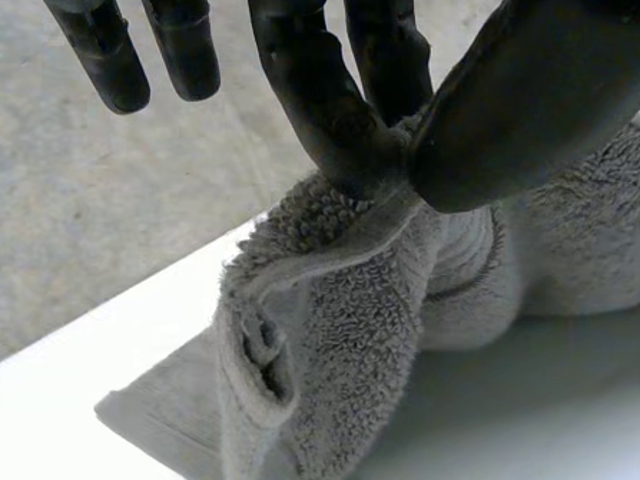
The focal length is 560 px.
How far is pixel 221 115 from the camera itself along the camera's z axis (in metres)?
0.697

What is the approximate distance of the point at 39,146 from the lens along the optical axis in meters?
0.611

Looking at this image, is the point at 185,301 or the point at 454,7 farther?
the point at 454,7

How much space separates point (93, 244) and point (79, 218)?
3.2 cm

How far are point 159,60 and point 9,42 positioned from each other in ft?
0.473

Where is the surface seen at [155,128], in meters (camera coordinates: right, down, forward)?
(-0.187, -0.128, 0.663)

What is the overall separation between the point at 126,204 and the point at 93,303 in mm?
118

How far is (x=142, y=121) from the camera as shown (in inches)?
25.82

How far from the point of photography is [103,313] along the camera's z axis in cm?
63.2

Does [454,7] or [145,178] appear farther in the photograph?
[454,7]

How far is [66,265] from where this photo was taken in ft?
2.098

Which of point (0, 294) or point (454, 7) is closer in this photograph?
point (0, 294)

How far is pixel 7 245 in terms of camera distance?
0.611 metres

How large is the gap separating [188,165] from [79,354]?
0.249 meters

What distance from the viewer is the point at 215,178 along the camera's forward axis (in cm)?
70.5

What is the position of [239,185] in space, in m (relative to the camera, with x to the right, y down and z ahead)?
(-0.100, -0.068, 0.721)

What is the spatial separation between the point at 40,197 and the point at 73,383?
21.8 cm

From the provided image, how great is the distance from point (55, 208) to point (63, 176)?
0.035 m

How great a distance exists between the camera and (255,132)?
28.36 inches

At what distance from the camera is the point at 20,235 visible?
2.018 ft

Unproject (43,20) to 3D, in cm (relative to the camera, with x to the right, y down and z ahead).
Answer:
(-28.0, -22.2, 59.7)
